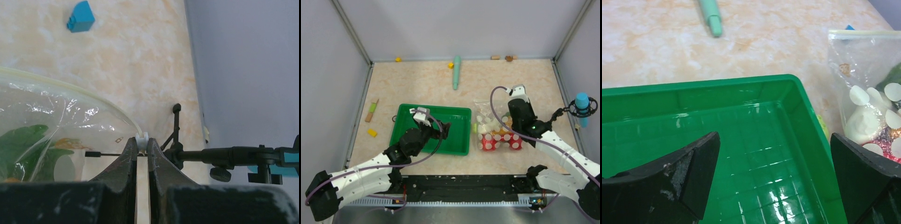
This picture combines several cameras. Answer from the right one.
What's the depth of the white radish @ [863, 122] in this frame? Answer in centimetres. Estimated at 27.4 cm.
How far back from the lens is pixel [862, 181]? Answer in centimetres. I'd say 8.9 cm.
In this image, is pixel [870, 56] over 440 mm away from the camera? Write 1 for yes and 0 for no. 0
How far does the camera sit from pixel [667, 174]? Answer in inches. Depth: 3.2 in.
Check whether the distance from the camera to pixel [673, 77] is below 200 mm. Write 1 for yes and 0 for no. 0
